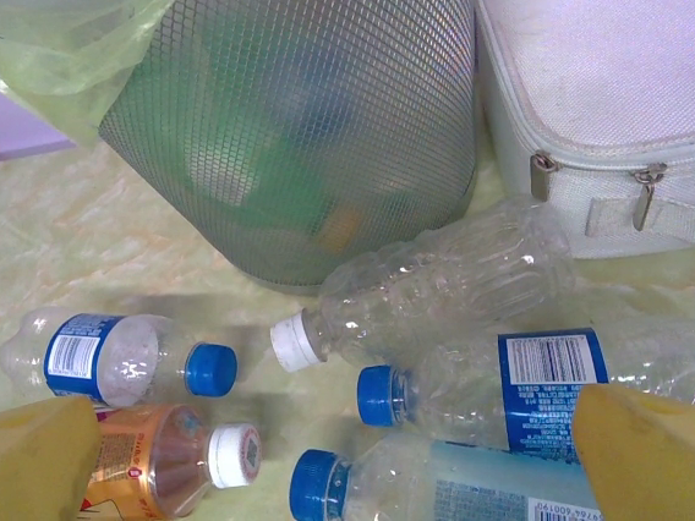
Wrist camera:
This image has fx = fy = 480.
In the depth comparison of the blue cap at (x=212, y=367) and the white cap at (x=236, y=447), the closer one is the white cap.
